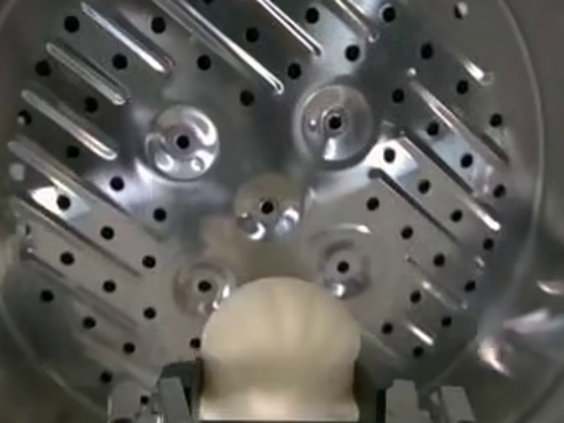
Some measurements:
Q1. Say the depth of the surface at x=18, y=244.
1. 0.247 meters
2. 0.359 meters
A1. 1.

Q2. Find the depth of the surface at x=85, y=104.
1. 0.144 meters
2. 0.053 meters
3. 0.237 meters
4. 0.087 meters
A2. 3.

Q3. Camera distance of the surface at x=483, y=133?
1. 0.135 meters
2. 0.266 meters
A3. 2.

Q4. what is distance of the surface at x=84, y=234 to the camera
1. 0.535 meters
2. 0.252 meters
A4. 2.

